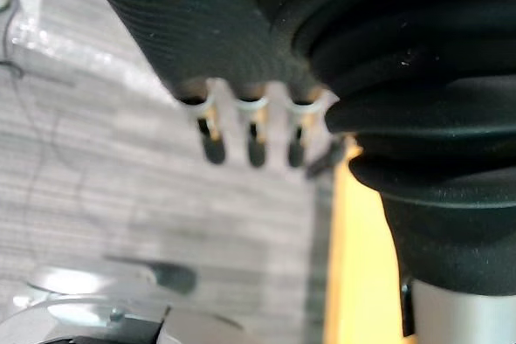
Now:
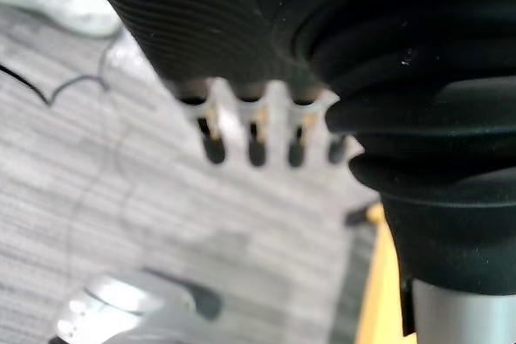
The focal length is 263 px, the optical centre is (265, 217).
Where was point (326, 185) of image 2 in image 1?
[282, 141]
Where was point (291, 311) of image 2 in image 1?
[266, 270]
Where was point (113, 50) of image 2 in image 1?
[12, 26]
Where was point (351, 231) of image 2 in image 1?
[314, 181]
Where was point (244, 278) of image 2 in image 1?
[214, 248]
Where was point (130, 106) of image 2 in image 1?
[47, 87]
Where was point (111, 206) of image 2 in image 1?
[52, 201]
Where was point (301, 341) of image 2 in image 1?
[281, 296]
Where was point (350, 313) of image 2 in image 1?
[323, 261]
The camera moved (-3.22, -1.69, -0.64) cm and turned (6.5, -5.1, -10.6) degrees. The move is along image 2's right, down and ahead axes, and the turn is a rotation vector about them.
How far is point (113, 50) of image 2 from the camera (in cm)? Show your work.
In image 1: (12, 26)
Lens distortion: too large to triangulate
Estimated depth ≈ 58.5 cm
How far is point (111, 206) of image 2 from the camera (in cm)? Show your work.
In image 1: (52, 201)
Lens distortion: small
Corrected for the turn = (52, 201) rotated by (-6.5, 5.1, 10.6) degrees = (93, 197)
Parallax in x = 93 − 111 = -18 px
Pixels from centre = 93 − 265 = -172 px
Depth = (focal length × move right − pixels from centre × move ahead) / parallax = (263 × (-3.22) − (-172) × (-0.64)) / (-18) = (-846.86 − 110.08) / (-18) = -956.94 / (-18) = 53.2 cm
